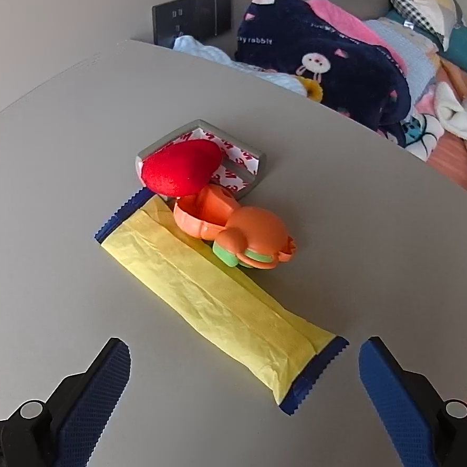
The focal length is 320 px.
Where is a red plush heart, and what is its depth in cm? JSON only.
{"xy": [179, 170], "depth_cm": 16.8}
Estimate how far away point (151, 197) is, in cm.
19.7
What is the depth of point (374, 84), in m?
0.385
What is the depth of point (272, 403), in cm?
15.2
